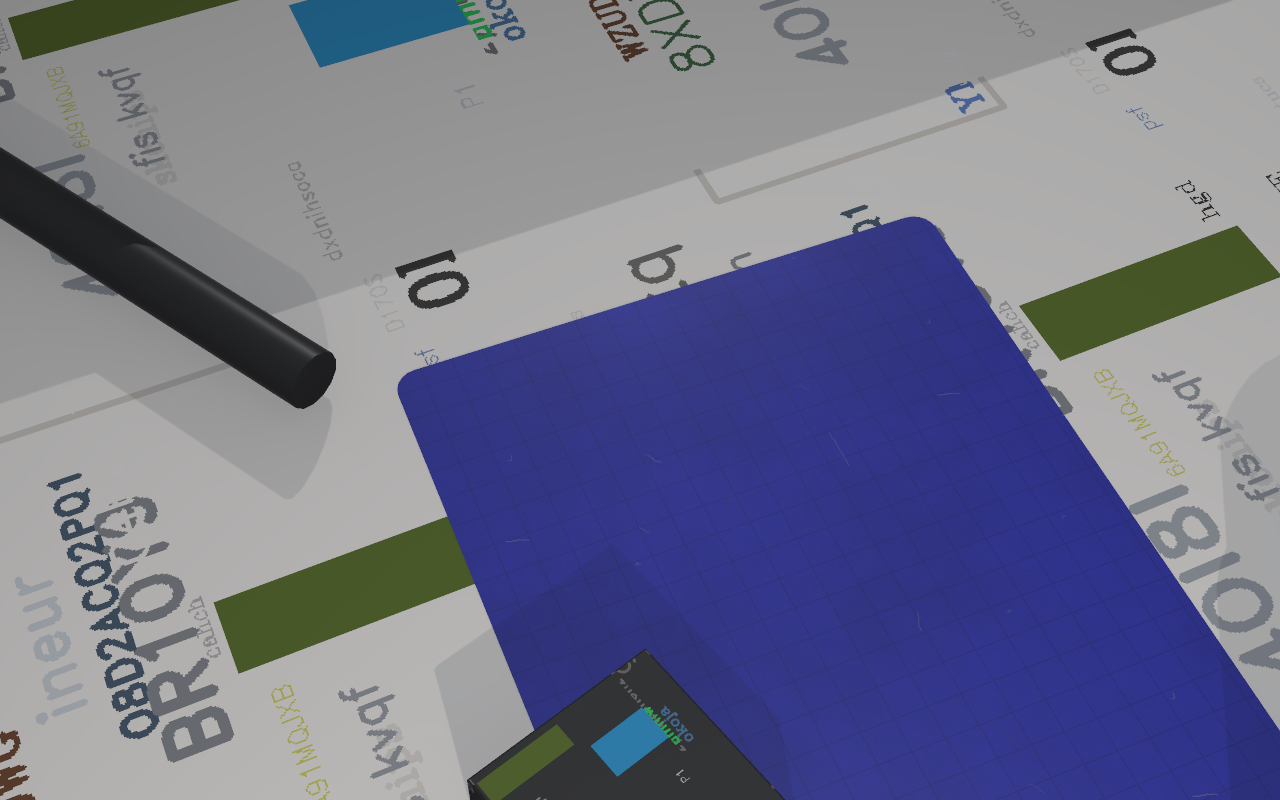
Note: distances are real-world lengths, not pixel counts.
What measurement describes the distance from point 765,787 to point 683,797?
26mm

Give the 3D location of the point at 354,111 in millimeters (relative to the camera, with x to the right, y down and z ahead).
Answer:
(-126, -128, 752)

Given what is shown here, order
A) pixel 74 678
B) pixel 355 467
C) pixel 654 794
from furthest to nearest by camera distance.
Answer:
pixel 355 467
pixel 74 678
pixel 654 794

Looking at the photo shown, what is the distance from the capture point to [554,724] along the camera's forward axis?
550mm

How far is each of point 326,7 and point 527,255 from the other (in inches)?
7.13

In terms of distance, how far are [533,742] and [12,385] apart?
0.266 metres

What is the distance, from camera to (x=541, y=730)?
1.800 feet

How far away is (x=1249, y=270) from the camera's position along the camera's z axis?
70.5 cm

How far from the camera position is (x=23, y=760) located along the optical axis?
57.0cm

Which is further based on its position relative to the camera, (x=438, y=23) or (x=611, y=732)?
(x=438, y=23)

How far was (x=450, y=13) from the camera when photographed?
79.1 cm

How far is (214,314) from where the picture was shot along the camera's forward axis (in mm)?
652

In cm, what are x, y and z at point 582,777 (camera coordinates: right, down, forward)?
(-1.8, 12.0, 53.9)

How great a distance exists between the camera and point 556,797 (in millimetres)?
535

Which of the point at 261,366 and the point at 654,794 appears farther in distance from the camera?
the point at 261,366

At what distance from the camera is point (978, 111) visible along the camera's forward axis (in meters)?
0.758

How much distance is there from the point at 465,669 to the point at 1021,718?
193 mm

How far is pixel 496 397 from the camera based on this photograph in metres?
0.661

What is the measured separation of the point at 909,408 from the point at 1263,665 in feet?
0.520

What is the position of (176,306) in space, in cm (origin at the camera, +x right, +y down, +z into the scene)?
(-17.9, -3.6, 65.8)

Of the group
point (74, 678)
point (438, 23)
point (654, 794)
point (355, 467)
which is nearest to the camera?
point (654, 794)

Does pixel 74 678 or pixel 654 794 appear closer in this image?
pixel 654 794

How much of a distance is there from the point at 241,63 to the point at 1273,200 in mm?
458
